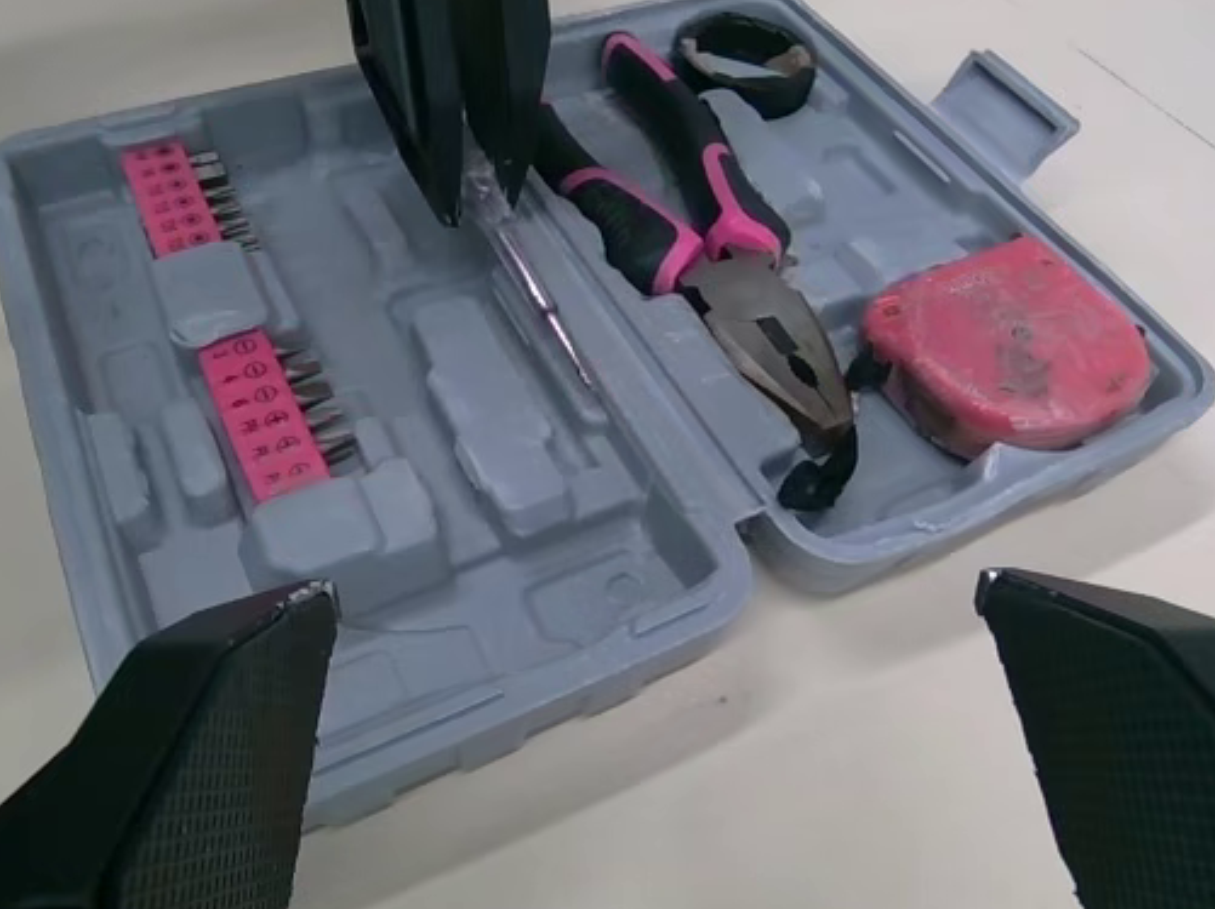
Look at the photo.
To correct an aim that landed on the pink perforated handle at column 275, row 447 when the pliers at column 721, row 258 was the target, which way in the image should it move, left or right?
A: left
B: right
B

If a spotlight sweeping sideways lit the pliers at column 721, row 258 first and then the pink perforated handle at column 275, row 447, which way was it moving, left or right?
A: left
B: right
A

